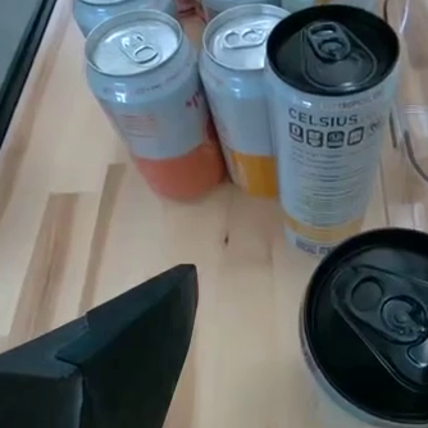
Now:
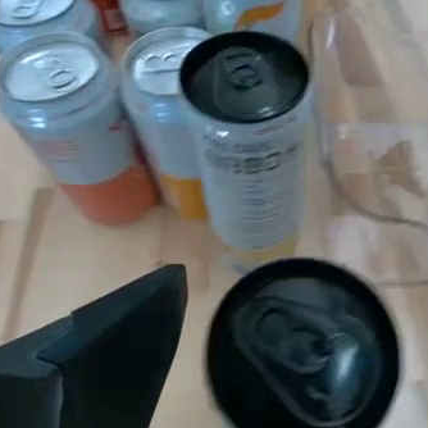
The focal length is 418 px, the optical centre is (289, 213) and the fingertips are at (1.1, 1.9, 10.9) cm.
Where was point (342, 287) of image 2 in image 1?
out of view
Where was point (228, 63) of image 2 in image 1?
[314, 36]
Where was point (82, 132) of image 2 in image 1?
[161, 107]
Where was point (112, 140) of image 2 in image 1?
[187, 115]
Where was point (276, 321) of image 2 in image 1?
[371, 288]
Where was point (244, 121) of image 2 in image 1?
[330, 93]
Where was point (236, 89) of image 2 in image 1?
[323, 61]
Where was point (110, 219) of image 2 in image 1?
[180, 195]
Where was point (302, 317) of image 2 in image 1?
[397, 286]
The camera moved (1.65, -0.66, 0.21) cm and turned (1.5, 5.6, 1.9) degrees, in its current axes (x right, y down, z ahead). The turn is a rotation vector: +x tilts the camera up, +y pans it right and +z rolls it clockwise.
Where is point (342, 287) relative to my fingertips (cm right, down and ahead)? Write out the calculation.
Same point in image 1: out of view, so can't triangulate
Depth ≈ 12.8 cm
Right of the camera = (x - centre x) · depth / focal length = (342 - 289) · 12.8 / 418 = 1.6 cm
Down from the camera = (y - centre y) · depth / focal length = (287 - 213) · 12.8 / 418 = 2.3 cm
From the fingertips = (right, down, depth) - fingertips = (1.6, 2.3, 12.8) - (1.1, 1.9, 10.9) = (0.5, 0.4, 1.9) cm
Between the fingers? no
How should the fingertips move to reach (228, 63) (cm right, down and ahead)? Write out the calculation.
Same point in image 1: (314, 36)
Lens distortion: small
Without the rotation = (314, 36) rotated by (-1.5, -5.6, -1.9) degrees = (267, 49)
Disparity in x = 267 - 228 = 39 px
Pixels from centre = 267 - 289 = -22 px
Depth = (focal length · move right - pixels from centre · move ahead) / disparity = (418 · 1.65 - (-22) · 0.21) / 39 = (689.7 - (-4.62)) / 39 = 694.32 / 39 = 17.8 cm
Right of the camera = (x - centre x) · depth / focal length = (228 - 289) · 17.8 / 418 = -2.6 cm
Down from the camera = (y - centre y) · depth / focal length = (63 - 213) · 17.8 / 418 = -6.4 cm
From the fingertips = (right, down, depth) - fingertips = (-2.6, -6.4, 17.8) - (1.1, 1.9, 10.9) = (-3.7, -8.3, 6.9) cm
Between the fingers? no
